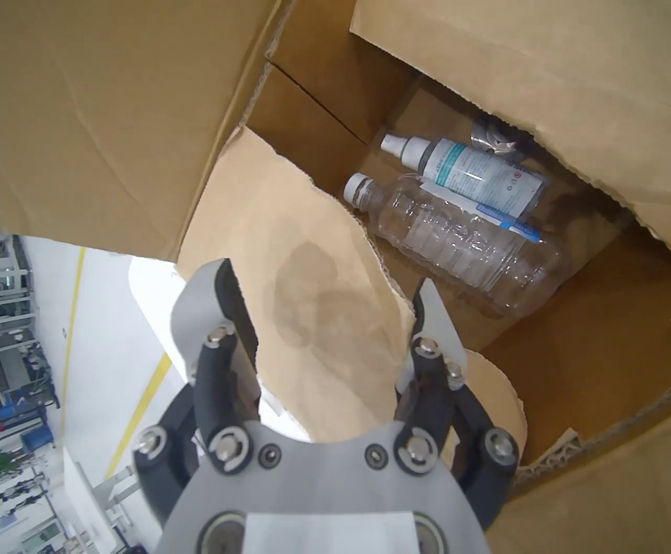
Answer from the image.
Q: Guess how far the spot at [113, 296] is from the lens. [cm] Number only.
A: 191.6
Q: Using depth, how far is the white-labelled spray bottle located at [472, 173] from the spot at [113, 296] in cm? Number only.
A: 250.9
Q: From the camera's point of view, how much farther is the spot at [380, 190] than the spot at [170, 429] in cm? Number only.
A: 17.1
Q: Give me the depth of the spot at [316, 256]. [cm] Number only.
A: 13.4
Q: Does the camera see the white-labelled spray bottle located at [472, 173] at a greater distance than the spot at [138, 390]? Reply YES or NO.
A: NO
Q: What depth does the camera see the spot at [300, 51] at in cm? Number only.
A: 15.3
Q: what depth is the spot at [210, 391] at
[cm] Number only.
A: 6.7
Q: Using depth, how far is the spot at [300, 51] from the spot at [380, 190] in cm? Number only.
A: 12.4
